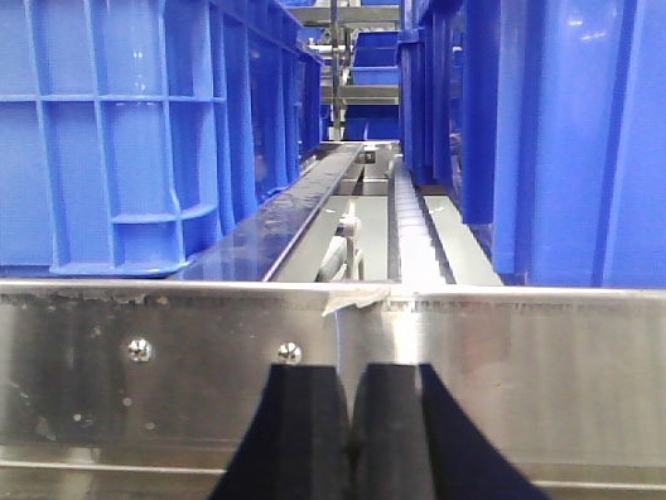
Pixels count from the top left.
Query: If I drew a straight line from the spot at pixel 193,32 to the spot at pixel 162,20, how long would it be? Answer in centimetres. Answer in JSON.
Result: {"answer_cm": 3.2}
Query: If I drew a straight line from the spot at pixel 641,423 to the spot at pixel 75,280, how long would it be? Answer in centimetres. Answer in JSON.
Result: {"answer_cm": 20.9}
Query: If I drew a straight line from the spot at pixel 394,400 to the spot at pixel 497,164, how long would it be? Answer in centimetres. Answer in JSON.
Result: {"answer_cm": 19.9}
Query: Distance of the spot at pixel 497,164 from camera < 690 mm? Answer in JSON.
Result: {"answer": true}
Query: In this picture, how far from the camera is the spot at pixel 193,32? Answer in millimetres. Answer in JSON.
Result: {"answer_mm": 307}
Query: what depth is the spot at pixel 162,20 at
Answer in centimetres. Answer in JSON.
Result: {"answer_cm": 27.7}
